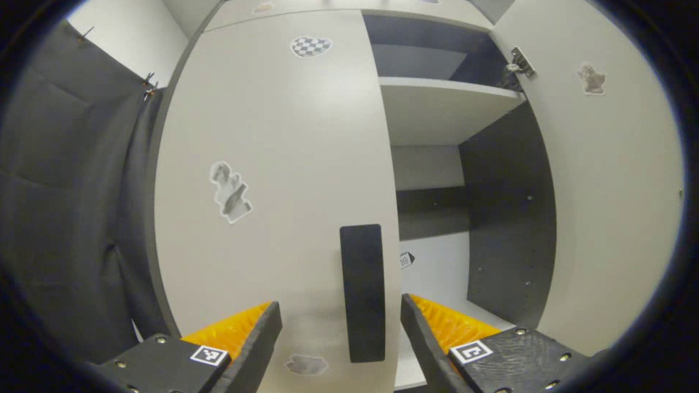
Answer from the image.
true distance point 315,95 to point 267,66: 10.6cm.
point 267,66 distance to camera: 27.9cm.
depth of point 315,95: 27.1cm.
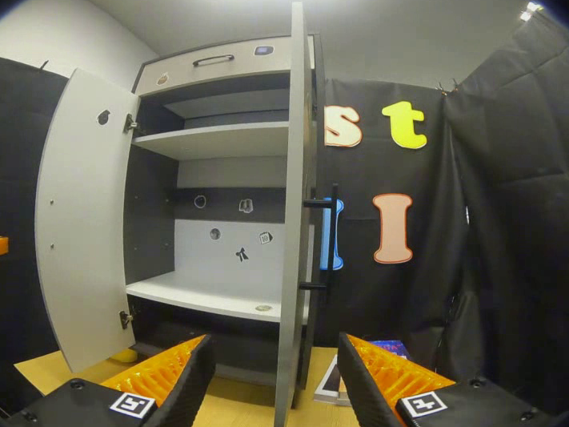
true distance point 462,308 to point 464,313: 2.4cm.
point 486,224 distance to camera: 70.3cm.
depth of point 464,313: 74.6cm.
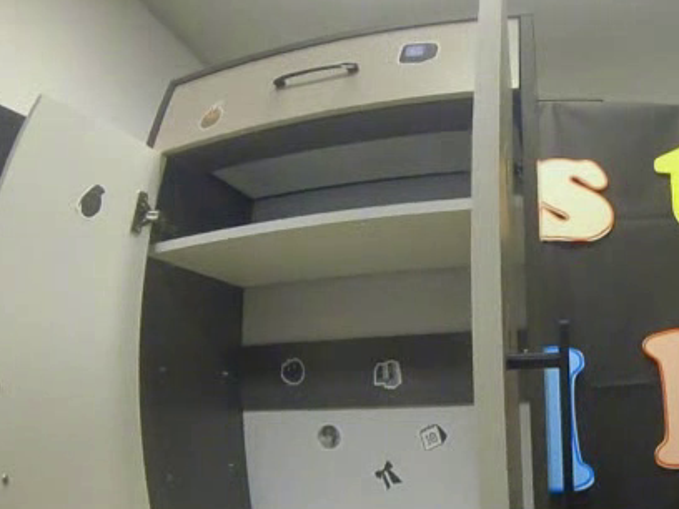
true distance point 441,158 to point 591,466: 66.8cm.
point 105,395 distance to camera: 58.3cm.
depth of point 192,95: 74.1cm.
